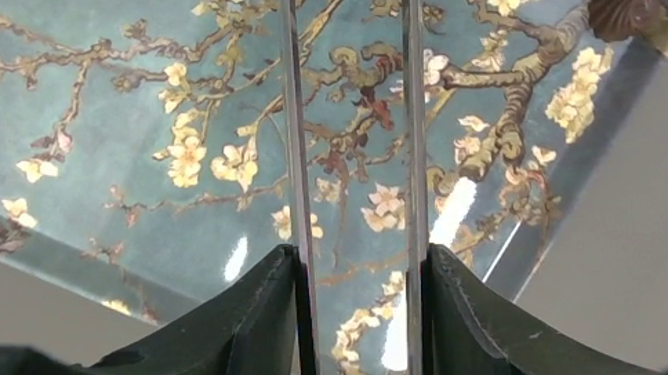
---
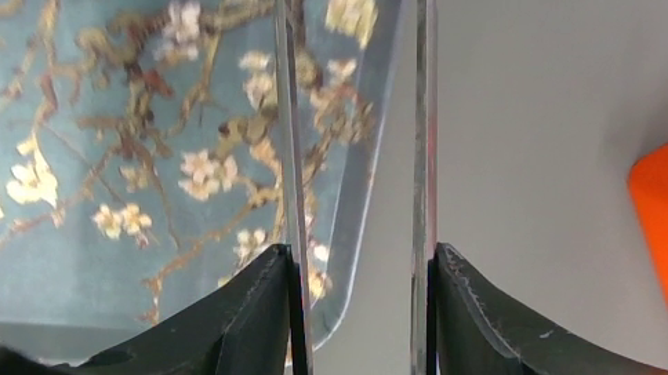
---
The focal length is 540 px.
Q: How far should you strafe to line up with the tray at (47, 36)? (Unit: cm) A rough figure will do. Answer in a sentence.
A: To be in line with the tray at (47, 36), the fingertips should slide 13 centimeters to the left.
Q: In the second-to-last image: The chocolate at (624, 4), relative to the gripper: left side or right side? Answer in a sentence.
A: The side of the gripper that the chocolate at (624, 4) is on is the right.
